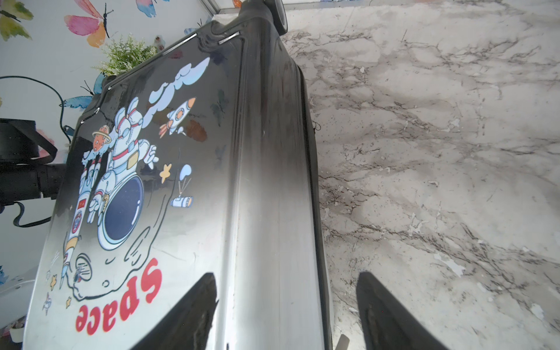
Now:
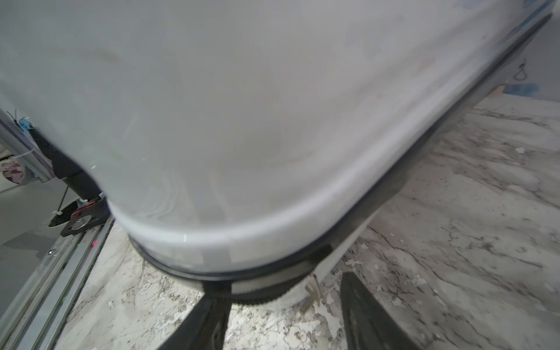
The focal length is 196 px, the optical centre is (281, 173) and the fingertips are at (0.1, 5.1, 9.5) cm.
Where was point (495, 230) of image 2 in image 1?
[361, 139]
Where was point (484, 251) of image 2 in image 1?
[359, 155]
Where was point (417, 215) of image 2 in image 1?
[329, 152]
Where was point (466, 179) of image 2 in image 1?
[343, 111]
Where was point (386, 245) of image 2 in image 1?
[321, 180]
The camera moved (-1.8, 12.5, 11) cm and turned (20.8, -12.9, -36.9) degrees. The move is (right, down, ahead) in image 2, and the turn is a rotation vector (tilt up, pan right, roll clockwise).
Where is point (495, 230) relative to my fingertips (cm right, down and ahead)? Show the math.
Same point in image 1: (361, 139)
Lens distortion: small
Corrected for the turn = (361, 139) rotated by (-20.8, 12.9, 36.9) degrees = (403, 289)
Shift in x = 403 - 495 = -92 px
Pixels from centre = 403 - 281 = 122 px
Depth = (focal length · move right - pixels from centre · move ahead) / shift = (196 · (-1.8) - 122 · 11) / (-92) = (-352.8 - 1342) / (-92) = -1694.8 / (-92) = 18.4 cm
Right of the camera ≈ 20.2 cm
Down from the camera ≈ 5.0 cm
Offset = (right, down, depth) - fingertips = (20.2, 5.0, 18.4) - (0.1, 5.1, 9.5) = (20.1, -0.1, 8.9) cm
Is that point where the fingertips would close? no
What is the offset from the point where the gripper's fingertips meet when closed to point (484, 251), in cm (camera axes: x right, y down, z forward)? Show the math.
Same point in image 1: (359, 155)
Lens distortion: small
Corrected for the turn = (359, 155) rotated by (-20.8, 12.9, 36.9) degrees = (392, 305)
Shift in x = 392 - 484 = -92 px
Pixels from centre = 392 - 281 = 111 px
Depth = (focal length · move right - pixels from centre · move ahead) / shift = (196 · (-1.8) - 111 · 11) / (-92) = (-352.8 - 1221) / (-92) = -1573.8 / (-92) = 17.1 cm
Right of the camera ≈ 17.8 cm
Down from the camera ≈ 6.3 cm
Offset = (right, down, depth) - fingertips = (17.8, 6.3, 17.1) - (0.1, 5.1, 9.5) = (17.7, 1.2, 7.6) cm
Is that point where the fingertips would close? no
